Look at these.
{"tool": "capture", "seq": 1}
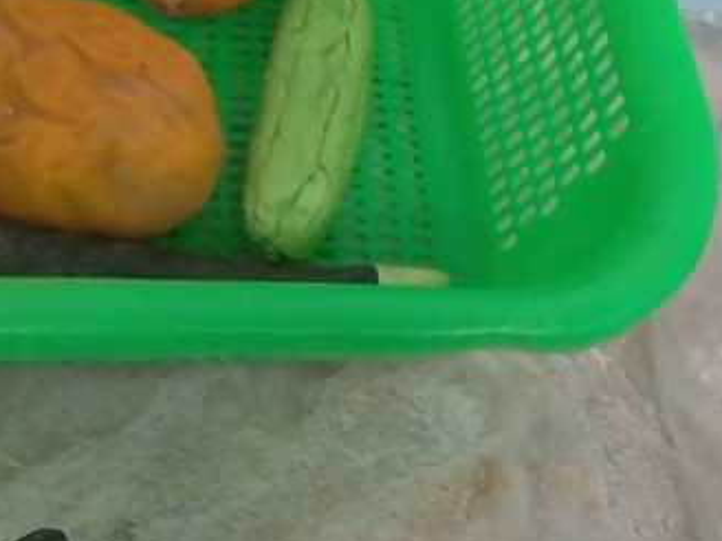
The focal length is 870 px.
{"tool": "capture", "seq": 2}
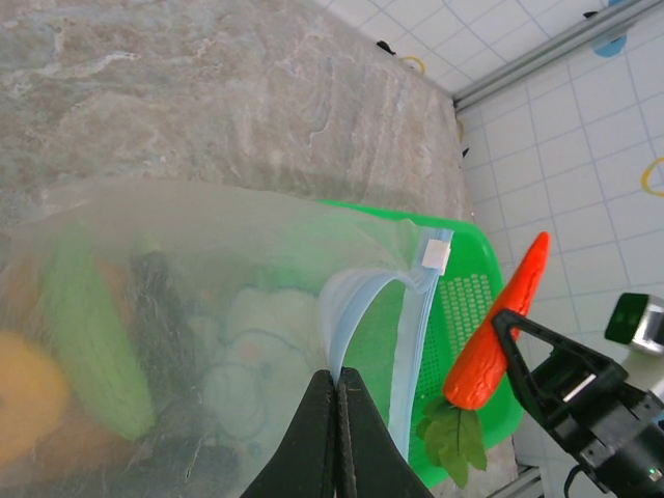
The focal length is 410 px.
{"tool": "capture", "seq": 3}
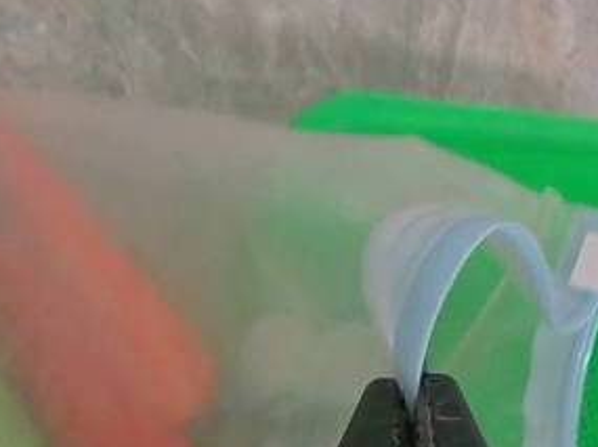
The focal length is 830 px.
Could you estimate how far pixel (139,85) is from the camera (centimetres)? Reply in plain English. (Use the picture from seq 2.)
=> The depth of pixel (139,85) is 37.3 cm.
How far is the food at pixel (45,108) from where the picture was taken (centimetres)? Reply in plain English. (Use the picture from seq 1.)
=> The picture puts the food at pixel (45,108) at a depth of 22.1 cm.
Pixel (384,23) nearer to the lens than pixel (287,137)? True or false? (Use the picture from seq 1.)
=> false
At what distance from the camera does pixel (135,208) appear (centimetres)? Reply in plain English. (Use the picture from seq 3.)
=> Pixel (135,208) is at a depth of 29.8 cm.
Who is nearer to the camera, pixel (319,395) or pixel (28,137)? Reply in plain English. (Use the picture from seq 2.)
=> Checking pixel (319,395) against pixel (28,137), the one with less depth is pixel (319,395).
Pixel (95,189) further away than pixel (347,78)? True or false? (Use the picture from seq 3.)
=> false
